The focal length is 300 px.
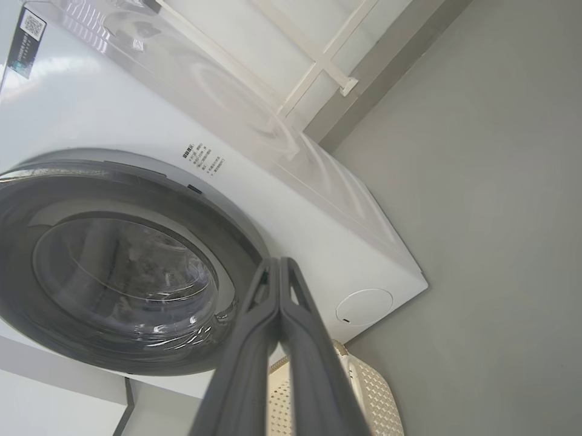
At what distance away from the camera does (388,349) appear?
1.830 feet

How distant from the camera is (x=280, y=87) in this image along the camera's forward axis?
3.524ft

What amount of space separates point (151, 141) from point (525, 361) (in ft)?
1.781

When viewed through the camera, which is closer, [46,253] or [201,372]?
[46,253]

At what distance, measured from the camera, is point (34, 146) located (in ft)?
1.063

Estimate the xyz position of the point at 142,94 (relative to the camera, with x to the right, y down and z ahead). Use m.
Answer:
(-0.160, -0.134, 0.307)

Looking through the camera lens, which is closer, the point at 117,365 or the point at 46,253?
the point at 46,253

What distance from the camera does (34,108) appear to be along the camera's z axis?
0.982ft

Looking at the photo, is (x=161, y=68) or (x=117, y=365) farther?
(x=117, y=365)

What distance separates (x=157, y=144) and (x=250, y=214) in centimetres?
14.5

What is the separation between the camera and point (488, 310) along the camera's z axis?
0.462m

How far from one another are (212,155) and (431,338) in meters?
0.456

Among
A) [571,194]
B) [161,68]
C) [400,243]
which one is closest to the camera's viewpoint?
[161,68]

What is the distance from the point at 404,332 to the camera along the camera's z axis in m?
0.553

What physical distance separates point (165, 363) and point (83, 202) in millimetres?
358

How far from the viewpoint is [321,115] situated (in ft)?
3.664

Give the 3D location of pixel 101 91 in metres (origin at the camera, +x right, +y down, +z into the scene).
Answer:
(-0.204, -0.136, 0.300)

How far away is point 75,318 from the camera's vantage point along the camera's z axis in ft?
1.623

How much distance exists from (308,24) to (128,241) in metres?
0.921

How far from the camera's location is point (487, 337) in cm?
44.4

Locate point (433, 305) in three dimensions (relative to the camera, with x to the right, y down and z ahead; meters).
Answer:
(0.248, 0.154, 0.537)

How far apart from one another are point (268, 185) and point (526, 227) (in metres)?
0.416

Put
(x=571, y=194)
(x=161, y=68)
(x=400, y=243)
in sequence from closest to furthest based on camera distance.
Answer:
(x=161, y=68) → (x=571, y=194) → (x=400, y=243)
